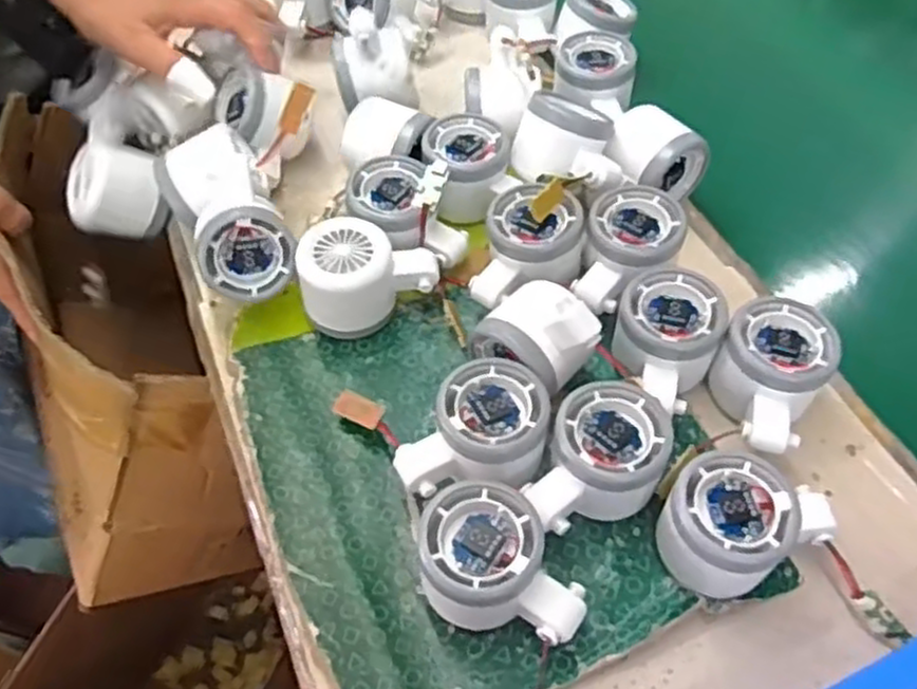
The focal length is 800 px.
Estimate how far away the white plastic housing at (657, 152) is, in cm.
55.4
